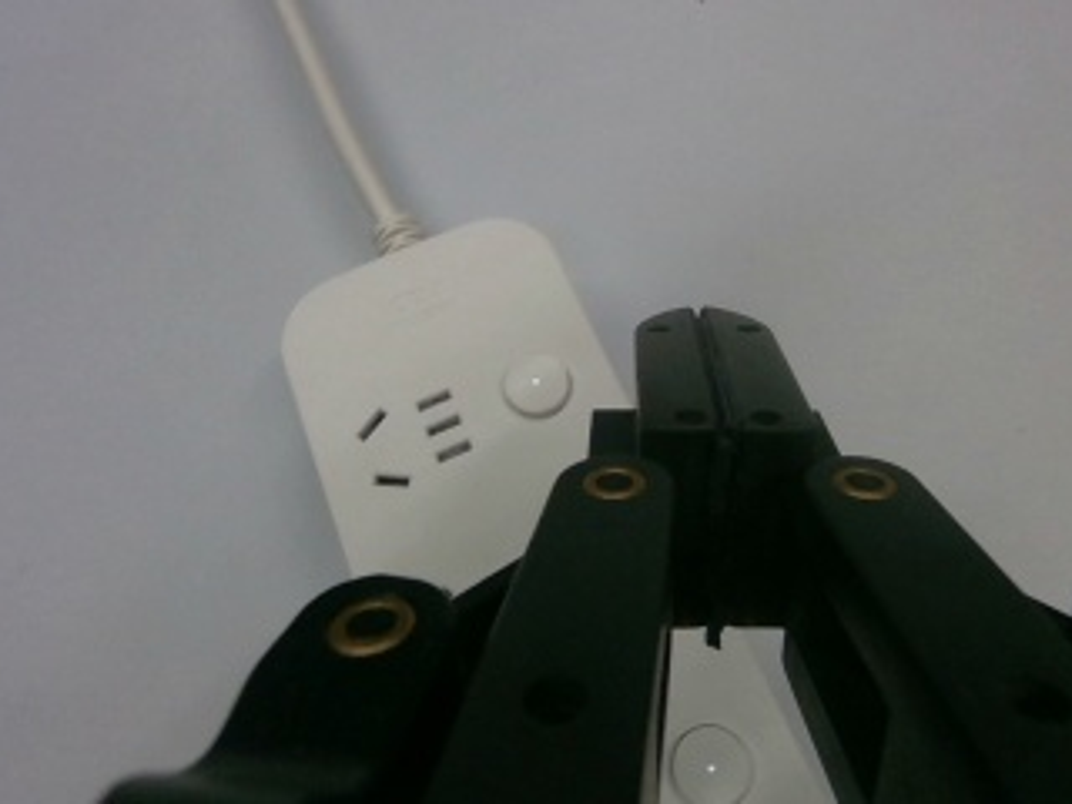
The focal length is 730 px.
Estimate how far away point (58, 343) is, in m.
0.207
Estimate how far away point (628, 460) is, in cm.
8.2
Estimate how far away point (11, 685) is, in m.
0.175
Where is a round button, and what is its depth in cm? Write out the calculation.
Position in the image: (537, 386)
Opposite edges: (504, 386), (571, 386)
Apparent size = 571 - 504 = 67 px
True size ≈ 1.5 cm
Depth = focal length · true size / apparent size = 730 · 1.5 / 67 = 16.3 cm
